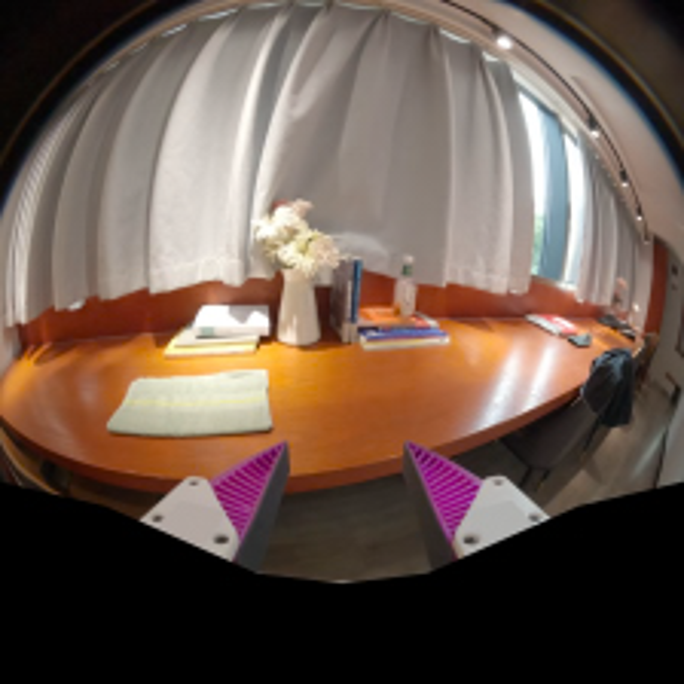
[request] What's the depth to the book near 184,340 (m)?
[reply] 0.67 m.
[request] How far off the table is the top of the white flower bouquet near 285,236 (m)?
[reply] 0.38 m.
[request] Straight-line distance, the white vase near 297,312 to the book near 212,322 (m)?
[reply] 0.25 m.
